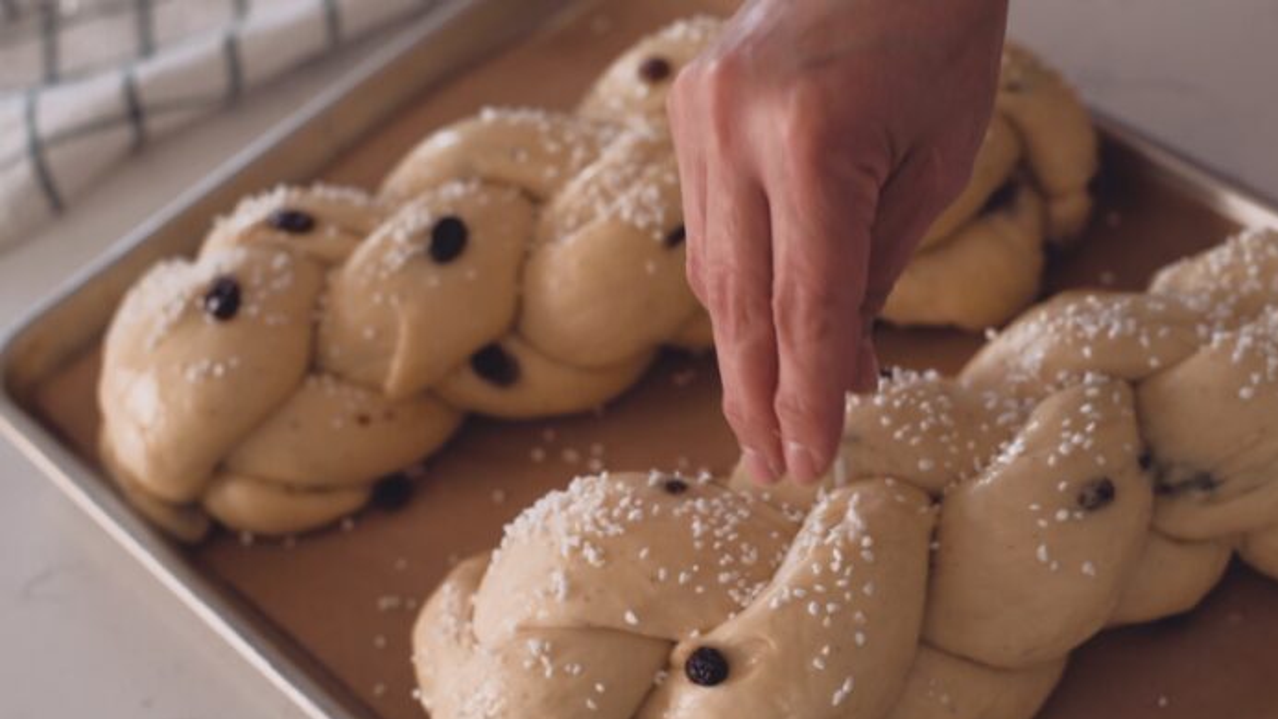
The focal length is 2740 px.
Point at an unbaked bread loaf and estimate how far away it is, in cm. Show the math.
Location: (489, 299)
Edge pixels: (106, 402), (1087, 122)
Span in pixels = √((1087 - 106)² + (402 - 122)²) = 1020 px
True span ≈ 29.0 cm
Depth = focal length × true span / span in pixels = 2740 × 29.0 / 1020 = 77.9 cm
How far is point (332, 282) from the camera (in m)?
0.780
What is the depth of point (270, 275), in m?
0.776
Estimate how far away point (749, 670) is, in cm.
66.0
